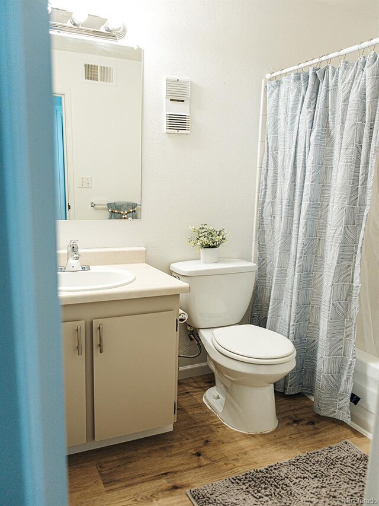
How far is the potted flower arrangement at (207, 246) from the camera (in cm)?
243.6
